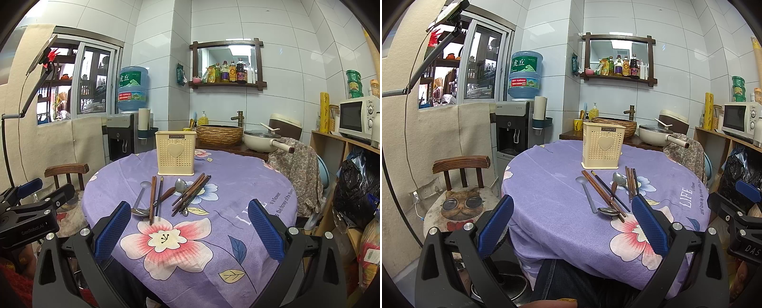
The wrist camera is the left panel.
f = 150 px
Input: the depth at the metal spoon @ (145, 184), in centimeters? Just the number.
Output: 43.7
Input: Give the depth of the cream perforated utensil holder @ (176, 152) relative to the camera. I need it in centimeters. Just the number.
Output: 50.3
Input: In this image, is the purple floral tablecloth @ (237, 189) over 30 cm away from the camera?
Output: Yep.
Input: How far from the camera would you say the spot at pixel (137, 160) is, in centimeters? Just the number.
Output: 67.8
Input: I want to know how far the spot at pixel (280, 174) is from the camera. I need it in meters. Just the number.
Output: 0.513
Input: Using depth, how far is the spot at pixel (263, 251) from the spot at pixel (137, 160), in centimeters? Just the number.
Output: 63.7
